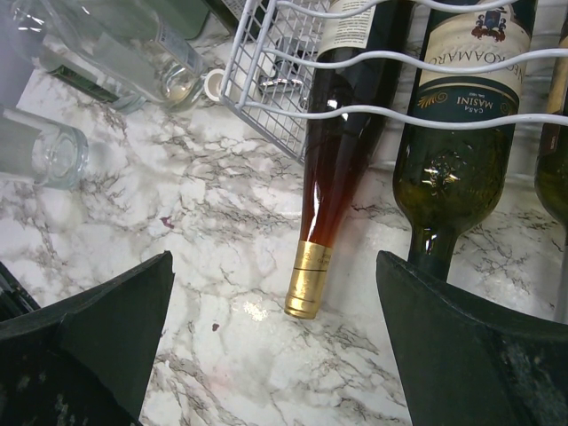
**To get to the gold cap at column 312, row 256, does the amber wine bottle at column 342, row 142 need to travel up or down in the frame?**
down

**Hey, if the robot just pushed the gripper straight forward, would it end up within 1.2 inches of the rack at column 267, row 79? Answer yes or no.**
no

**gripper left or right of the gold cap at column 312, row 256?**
left

